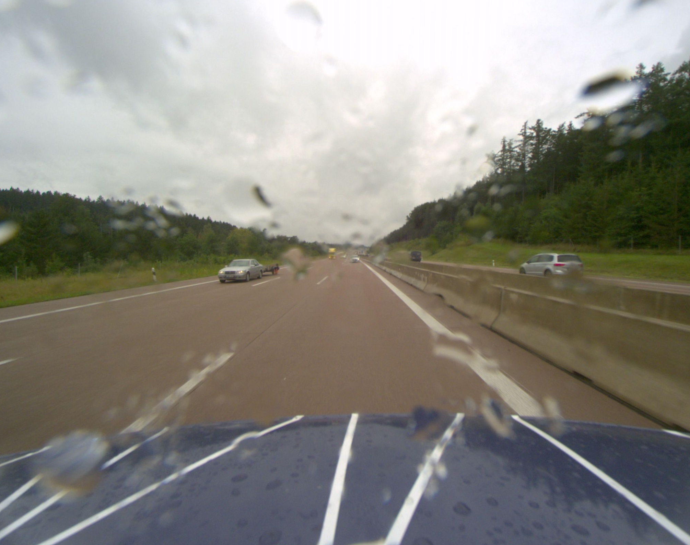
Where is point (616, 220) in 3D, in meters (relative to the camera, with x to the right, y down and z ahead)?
(36.39, -7.04, 40.20)

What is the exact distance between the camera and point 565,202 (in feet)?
188

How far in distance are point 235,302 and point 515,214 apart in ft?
249

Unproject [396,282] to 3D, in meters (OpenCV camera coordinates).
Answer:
(2.81, 0.53, 16.88)

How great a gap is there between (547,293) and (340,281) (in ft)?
40.9

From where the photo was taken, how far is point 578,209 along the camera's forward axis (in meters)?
49.3

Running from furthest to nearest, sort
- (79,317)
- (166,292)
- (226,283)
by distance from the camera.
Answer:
(226,283) → (166,292) → (79,317)

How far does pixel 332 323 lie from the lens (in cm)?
764

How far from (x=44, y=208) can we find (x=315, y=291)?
209 ft

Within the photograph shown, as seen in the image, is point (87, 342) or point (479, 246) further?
point (479, 246)

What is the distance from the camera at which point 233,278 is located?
19010mm

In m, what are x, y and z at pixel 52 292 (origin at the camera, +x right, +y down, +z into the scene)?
(-17.51, 1.17, 19.48)

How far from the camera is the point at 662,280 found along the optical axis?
801 inches

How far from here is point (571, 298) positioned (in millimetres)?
7042

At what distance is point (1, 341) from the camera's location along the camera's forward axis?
118 inches

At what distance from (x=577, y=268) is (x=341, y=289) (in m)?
12.2

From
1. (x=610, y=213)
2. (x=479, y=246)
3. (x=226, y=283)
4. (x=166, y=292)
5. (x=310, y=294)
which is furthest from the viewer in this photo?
(x=479, y=246)

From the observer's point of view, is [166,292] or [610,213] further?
[610,213]

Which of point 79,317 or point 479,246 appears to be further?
point 479,246

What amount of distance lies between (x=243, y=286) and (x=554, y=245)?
52.2 metres

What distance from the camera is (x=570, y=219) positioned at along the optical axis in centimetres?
4932

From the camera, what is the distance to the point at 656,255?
3026cm

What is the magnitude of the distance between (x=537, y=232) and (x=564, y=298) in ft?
201
